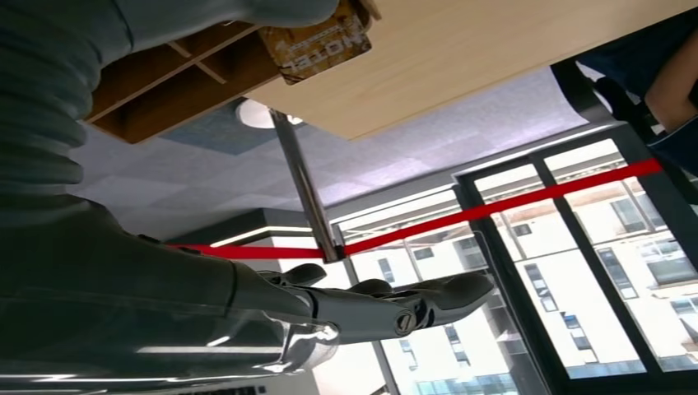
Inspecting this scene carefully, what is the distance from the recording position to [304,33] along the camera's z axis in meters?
0.196
